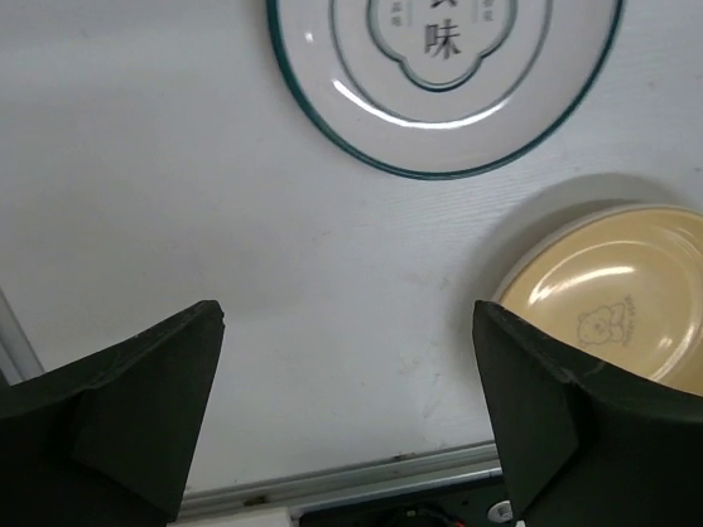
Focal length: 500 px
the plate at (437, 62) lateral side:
right
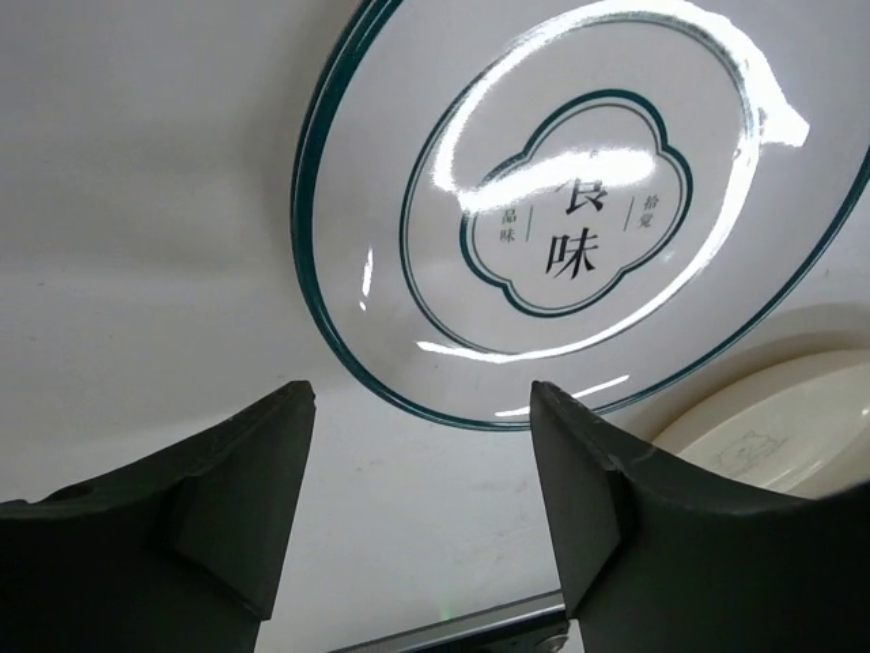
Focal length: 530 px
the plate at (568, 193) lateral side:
right
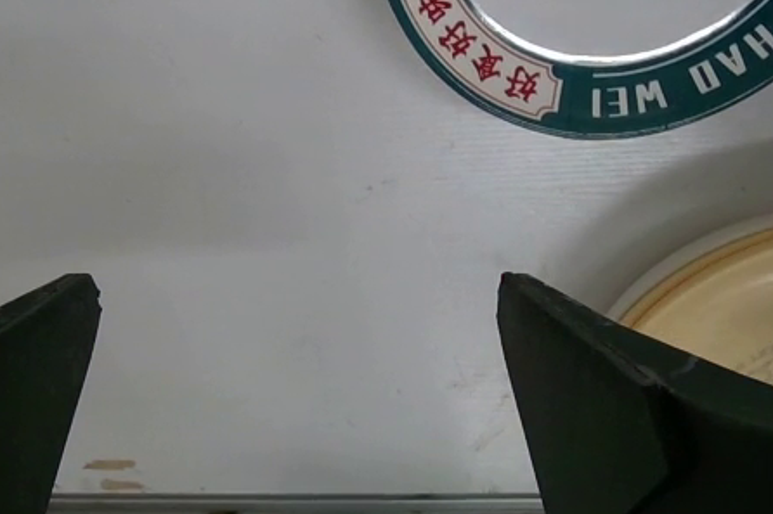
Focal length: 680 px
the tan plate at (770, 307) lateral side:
right
